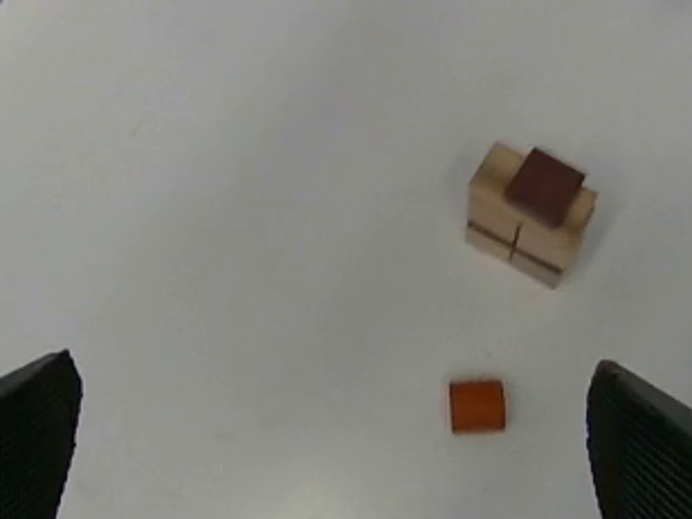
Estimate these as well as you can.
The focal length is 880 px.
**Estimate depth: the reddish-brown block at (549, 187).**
Estimated at 42.9 cm.

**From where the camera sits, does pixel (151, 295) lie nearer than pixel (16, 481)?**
No

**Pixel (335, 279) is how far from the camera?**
53.6 cm or so.

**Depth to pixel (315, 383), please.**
51.9 cm from the camera.

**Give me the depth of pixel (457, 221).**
Estimated at 53.8 cm.

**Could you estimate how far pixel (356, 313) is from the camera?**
Pixel (356, 313) sits about 52.8 cm away.

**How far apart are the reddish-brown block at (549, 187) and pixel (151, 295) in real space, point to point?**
My estimate is 25.5 cm.

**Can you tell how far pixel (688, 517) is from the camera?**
I'd estimate 9.9 cm.

